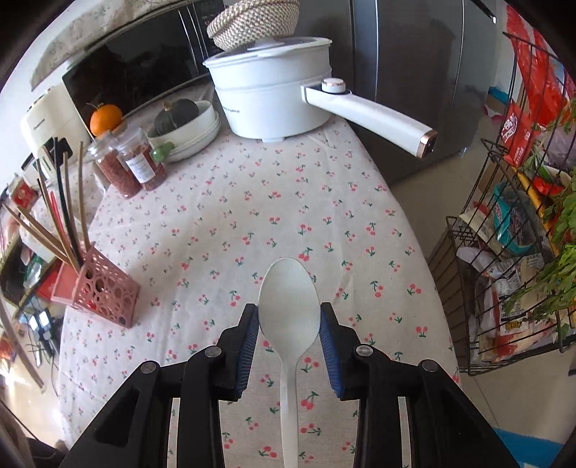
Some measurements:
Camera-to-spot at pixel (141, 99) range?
368 mm
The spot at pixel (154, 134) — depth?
341 mm
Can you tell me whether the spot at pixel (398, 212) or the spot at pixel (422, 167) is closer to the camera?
The spot at pixel (398, 212)
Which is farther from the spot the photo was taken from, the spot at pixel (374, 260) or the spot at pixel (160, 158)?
The spot at pixel (160, 158)
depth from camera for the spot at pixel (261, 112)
309 mm
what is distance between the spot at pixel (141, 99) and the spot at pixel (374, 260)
636 mm
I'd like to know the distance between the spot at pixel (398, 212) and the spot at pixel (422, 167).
611 mm
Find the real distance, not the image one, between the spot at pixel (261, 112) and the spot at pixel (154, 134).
228 mm
